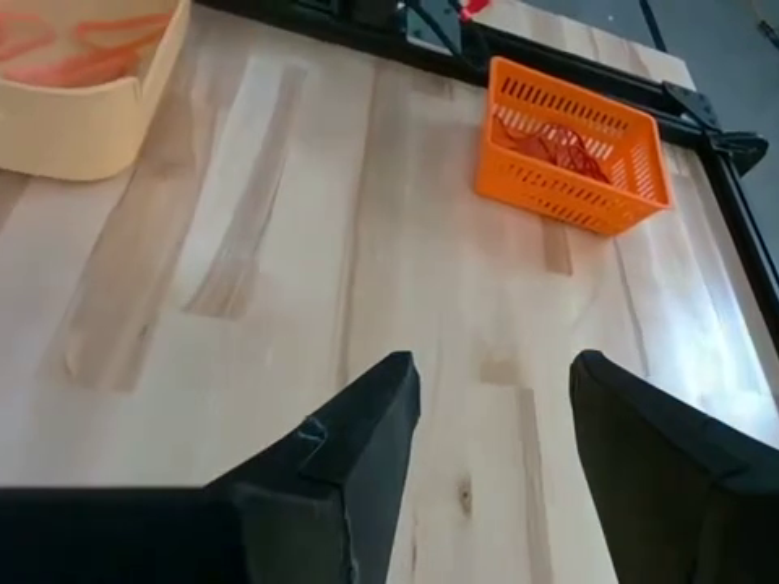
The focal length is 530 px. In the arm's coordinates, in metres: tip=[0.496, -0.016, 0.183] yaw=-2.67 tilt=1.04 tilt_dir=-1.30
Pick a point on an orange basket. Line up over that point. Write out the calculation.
Orange basket: at (531, 99)
Where the gripper would land: (350, 553)
Gap right in the image: about 0.104 m
Gap up in the image: about 0.347 m
Image right, in the arm's axes = (cos(yaw), sin(yaw)) = (cos(-2.67), sin(-2.67)) = (-0.891, -0.454)
Image up, in the arm's axes = (-sin(yaw), cos(yaw)) = (0.454, -0.891)
Move = gap right * image right + gap up * image up = 0.104 * (-0.891, -0.454) + 0.347 * (0.454, -0.891) = (0.065, -0.356) m
New position = tip + move = (0.496, -0.016) + (0.065, -0.356) = (0.561, -0.372) m
Length of the move = sqrt(0.065^2 + (-0.356)^2) = 0.362 m
Lined up before the move (within 0.02 m)? 0.362 >= 0.02, so no
